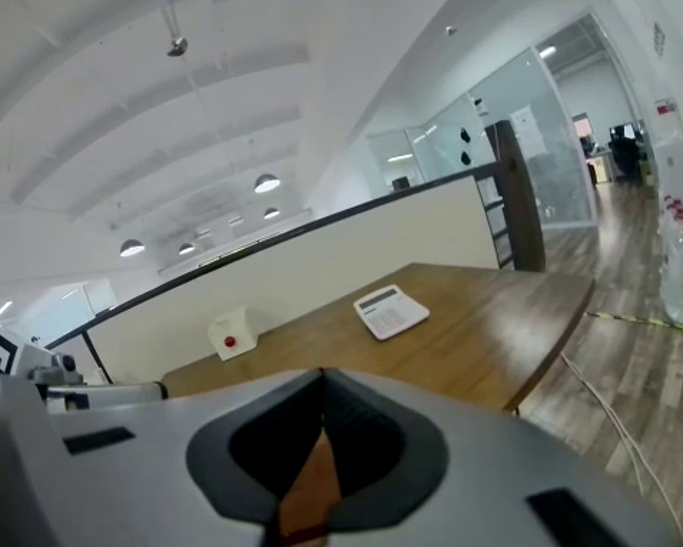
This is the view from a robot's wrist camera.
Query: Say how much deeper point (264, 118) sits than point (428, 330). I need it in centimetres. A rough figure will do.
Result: 255
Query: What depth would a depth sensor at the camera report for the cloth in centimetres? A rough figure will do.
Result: cloth not found
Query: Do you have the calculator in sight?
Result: yes
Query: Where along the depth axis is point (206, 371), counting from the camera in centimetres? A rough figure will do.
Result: 52
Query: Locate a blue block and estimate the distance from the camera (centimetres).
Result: no blue block in this image
